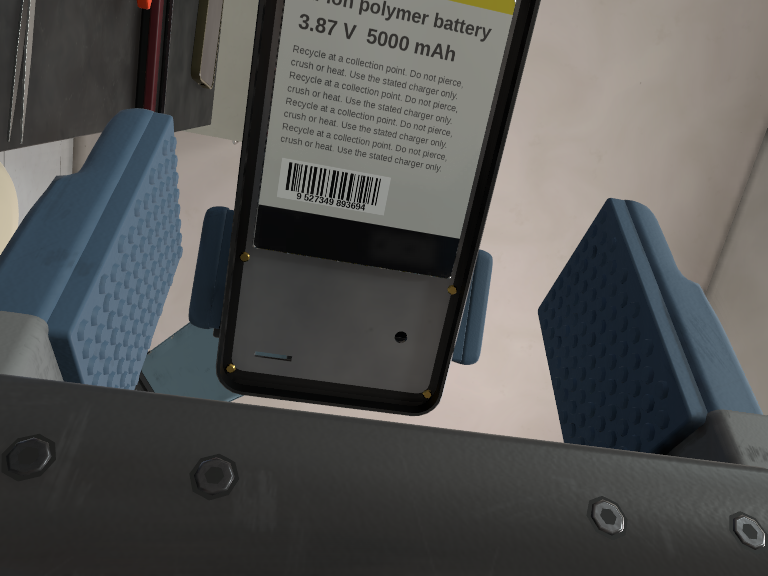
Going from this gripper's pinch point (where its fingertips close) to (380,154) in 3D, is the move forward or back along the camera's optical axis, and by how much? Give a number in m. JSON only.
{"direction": "forward", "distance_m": 0.041}

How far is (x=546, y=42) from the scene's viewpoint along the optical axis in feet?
7.45

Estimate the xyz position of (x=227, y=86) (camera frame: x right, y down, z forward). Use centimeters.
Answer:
(-31.5, -40.5, 119.7)

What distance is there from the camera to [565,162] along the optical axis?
2424 mm

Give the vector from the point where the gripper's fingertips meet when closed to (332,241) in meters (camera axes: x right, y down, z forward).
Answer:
(-0.015, 0.000, 0.048)

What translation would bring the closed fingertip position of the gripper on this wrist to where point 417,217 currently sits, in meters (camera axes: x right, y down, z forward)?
(0.010, -0.008, 0.048)

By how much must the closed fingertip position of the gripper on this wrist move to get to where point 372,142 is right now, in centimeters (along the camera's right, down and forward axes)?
(-0.3, -2.8, 4.0)

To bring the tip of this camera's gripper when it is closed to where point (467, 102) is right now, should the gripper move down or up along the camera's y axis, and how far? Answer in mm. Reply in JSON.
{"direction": "up", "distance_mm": 39}

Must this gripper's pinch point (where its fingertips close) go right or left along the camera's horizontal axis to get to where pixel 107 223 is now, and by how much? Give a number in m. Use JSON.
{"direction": "left", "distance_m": 0.041}

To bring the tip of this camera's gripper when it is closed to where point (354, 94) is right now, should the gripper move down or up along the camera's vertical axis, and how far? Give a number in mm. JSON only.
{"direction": "up", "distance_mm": 40}

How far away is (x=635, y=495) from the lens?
0.07 m

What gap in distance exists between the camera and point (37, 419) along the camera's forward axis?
6.1 centimetres

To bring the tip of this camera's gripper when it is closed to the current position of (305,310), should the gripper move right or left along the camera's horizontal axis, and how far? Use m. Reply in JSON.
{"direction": "left", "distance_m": 0.025}

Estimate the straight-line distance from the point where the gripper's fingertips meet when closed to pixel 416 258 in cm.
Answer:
5.3

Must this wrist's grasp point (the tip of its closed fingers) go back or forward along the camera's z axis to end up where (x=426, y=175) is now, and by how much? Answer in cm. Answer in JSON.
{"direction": "forward", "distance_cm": 4.4}

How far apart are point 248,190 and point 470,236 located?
2.73 inches

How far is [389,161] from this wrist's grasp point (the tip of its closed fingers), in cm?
4.8

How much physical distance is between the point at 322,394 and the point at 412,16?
0.12 meters

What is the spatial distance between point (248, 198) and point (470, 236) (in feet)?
0.23

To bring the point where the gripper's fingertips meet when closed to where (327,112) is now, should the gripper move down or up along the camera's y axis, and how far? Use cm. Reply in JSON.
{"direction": "up", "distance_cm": 3.6}
